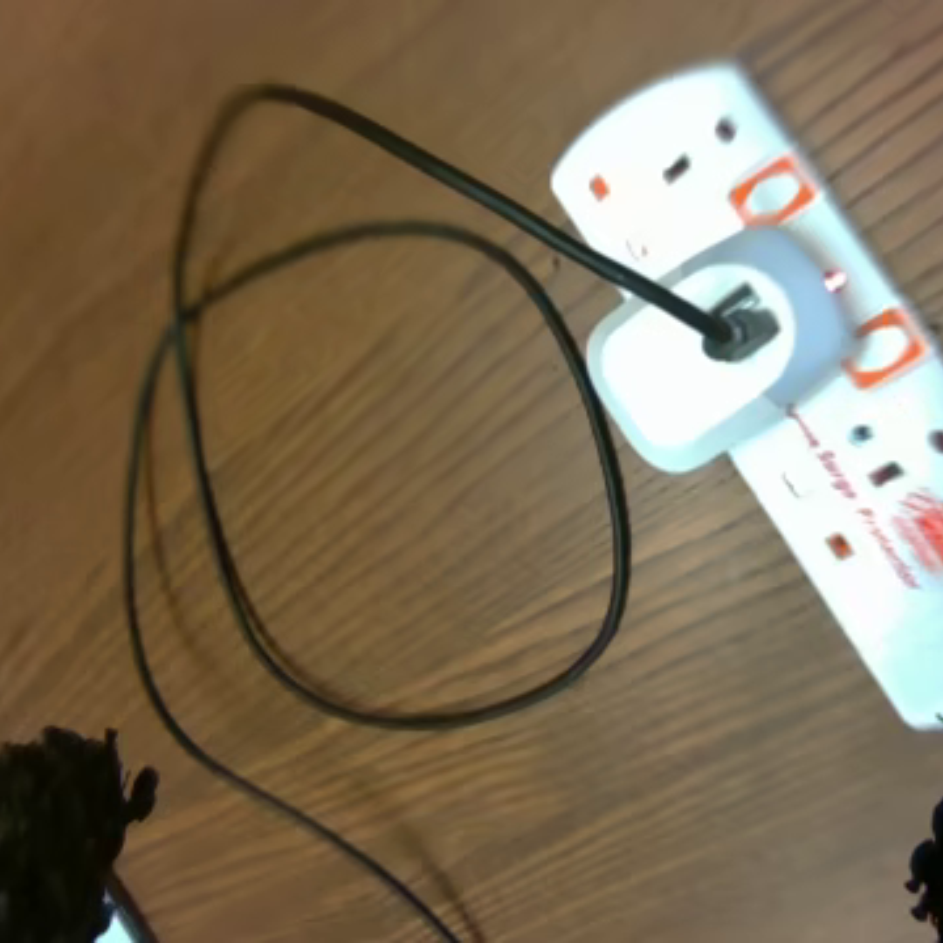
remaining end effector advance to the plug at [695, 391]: 14.3 centimetres
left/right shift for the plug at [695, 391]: right by 4.0 centimetres
